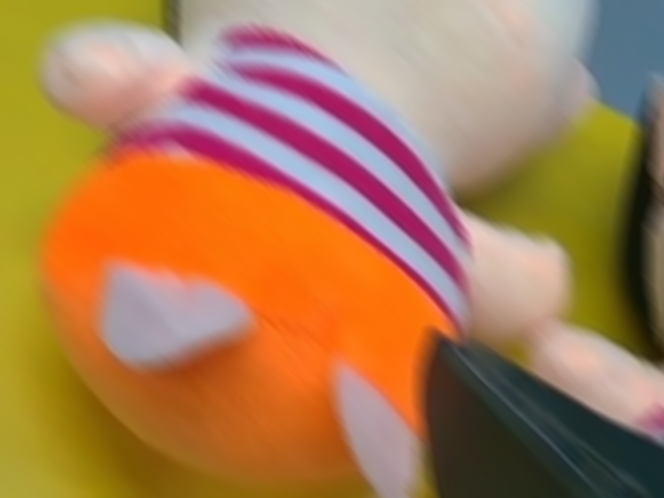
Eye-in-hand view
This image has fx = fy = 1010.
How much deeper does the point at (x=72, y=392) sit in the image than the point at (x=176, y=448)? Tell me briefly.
Close to 0.034m.
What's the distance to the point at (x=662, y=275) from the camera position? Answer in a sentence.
It's 0.240m away.
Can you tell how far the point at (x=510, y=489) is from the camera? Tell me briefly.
0.114m.
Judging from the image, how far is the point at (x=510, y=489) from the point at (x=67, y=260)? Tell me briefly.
Close to 0.099m.
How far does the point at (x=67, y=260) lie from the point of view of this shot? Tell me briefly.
Around 0.182m.
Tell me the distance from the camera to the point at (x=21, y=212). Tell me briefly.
0.240m, roughly.
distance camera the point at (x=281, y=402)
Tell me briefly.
Maybe 0.176m.
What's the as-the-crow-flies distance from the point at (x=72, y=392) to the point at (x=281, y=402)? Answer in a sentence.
The distance is about 0.068m.
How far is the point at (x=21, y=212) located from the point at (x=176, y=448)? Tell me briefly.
0.084m or so.
